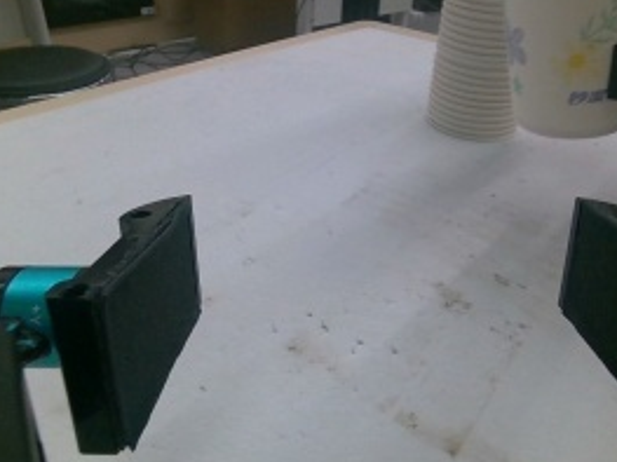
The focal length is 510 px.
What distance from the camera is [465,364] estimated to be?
0.199m

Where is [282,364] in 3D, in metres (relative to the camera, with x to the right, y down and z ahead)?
(-0.010, 0.051, 0.198)

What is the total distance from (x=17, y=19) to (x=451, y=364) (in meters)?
2.009

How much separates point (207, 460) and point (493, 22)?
310 millimetres

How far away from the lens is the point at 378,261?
0.252 metres

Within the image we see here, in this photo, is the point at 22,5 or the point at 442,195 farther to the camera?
the point at 22,5

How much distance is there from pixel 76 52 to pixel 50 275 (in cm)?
128.1

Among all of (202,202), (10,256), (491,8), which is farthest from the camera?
(491,8)

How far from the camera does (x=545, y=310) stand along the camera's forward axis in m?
0.225

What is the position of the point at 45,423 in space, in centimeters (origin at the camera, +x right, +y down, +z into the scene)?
(-8.7, 6.4, 17.5)

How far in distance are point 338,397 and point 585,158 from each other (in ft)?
0.932

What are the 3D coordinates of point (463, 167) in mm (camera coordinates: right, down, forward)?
(105, -43, 338)

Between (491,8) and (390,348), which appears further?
(491,8)

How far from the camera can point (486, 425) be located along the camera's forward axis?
6.95 inches

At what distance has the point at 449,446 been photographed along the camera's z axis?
0.170 meters

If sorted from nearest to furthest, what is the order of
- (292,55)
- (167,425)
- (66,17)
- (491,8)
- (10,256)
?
(167,425)
(10,256)
(491,8)
(292,55)
(66,17)

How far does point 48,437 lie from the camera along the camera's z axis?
171 millimetres

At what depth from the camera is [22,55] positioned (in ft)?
3.817

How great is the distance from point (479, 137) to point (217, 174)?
0.195m

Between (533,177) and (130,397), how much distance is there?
1.037ft

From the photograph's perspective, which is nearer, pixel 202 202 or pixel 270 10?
pixel 202 202

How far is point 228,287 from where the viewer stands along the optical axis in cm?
23.3

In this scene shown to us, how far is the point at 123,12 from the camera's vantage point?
2590mm
